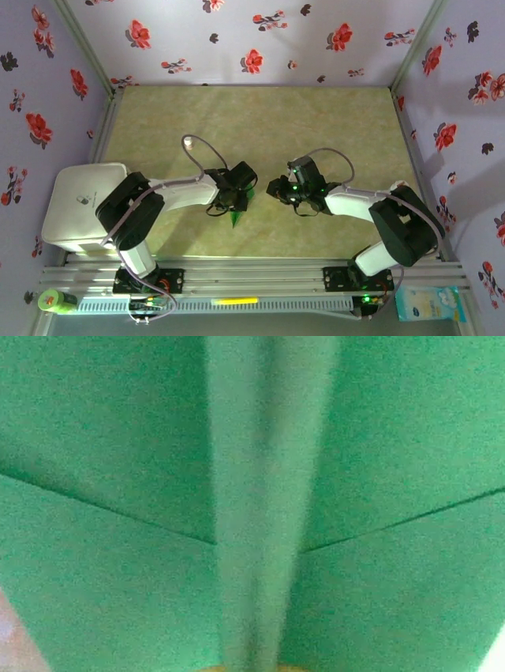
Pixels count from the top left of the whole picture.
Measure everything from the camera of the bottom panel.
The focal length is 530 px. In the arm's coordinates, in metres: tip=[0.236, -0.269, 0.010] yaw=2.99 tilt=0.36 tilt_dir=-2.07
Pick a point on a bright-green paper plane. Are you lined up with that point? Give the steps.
Bright-green paper plane: pixel (257, 416)
Spot straight below the gripper: (249, 659)
Error right in the image ≈ 0.000 m
Error up in the image ≈ 0.044 m
Image right, in the arm's axes = (cos(yaw), sin(yaw)) = (cos(2.99), sin(2.99)) = (-0.989, 0.151)
Image up, in the arm's axes = (-sin(yaw), cos(yaw)) = (-0.151, -0.989)
Move = error right × image right + error up × image up = 0.000 × (-0.989, 0.151) + 0.044 × (-0.151, -0.989) = (-0.007, -0.044) m
Target = tip + move = (0.236, -0.269) + (-0.007, -0.044) = (0.229, -0.313) m
Distance to move = √((-0.007)² + (-0.044)²) = 0.045 m
Lined up (within 0.02 m)? 0.045 ≥ 0.02, so no
